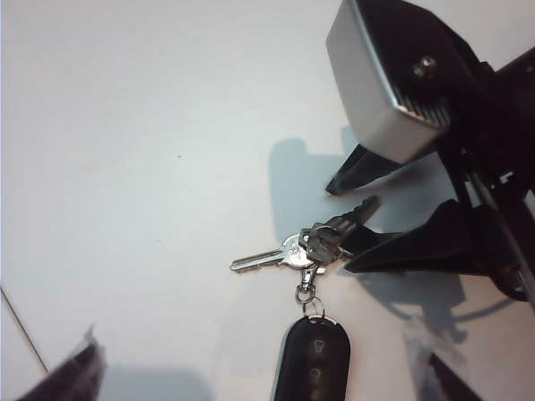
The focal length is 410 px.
Judging by the wrist camera, the tool tip reaches alignment with the black fob by moving down.
The approach-axis offset between the TCP and the black fob is 7.2 centimetres.
The straight-line distance between the gripper tips and the keys is 15.0 centimetres.
The side offset from the fingertips to the black fob works out to 1.6 centimetres right.
